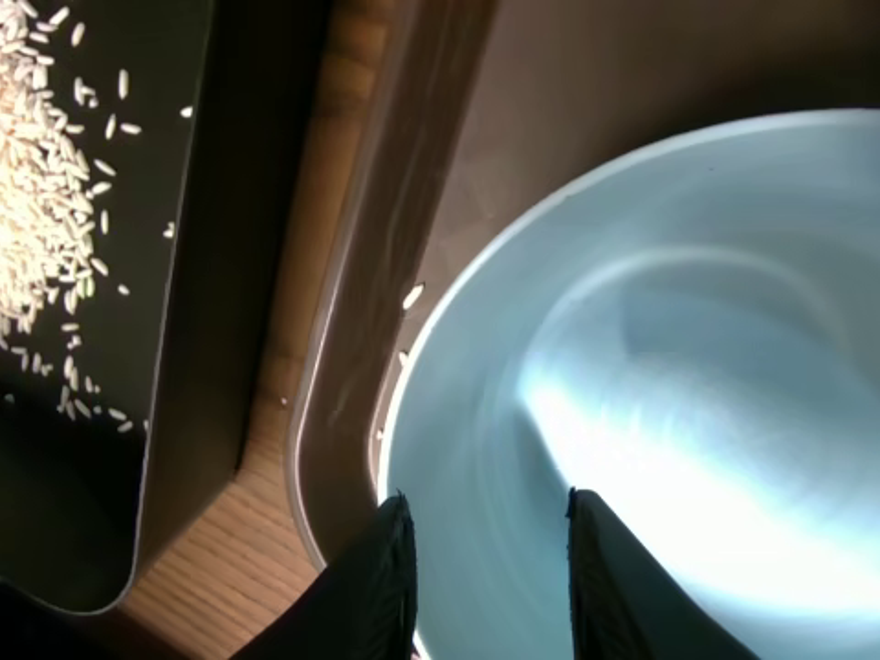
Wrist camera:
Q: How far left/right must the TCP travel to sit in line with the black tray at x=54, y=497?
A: 123 mm to the left
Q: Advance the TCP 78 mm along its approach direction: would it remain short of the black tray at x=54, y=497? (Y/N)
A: N
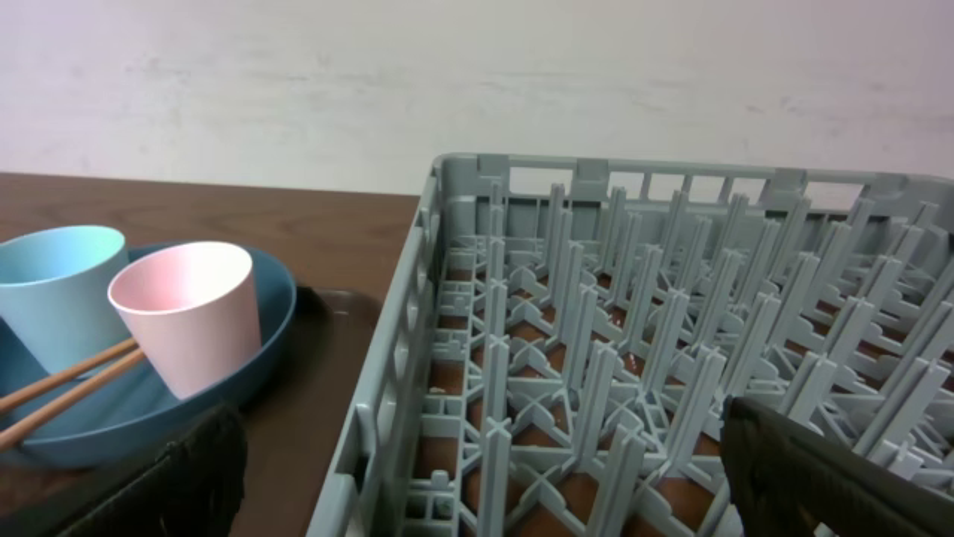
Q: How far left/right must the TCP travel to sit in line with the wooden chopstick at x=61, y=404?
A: 213 mm to the left
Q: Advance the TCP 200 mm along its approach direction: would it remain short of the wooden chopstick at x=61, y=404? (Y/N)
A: N
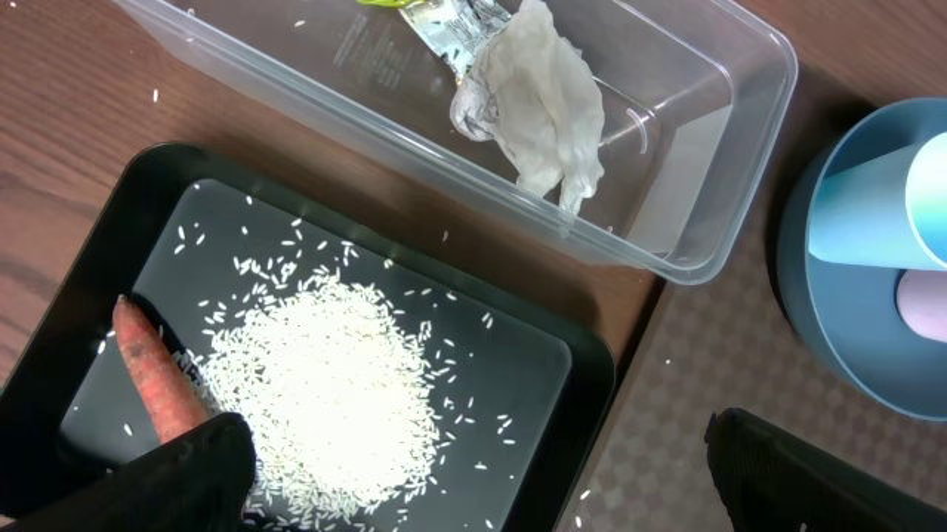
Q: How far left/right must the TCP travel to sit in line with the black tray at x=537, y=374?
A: 38 mm to the right
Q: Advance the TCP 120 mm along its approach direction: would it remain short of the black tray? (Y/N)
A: Y
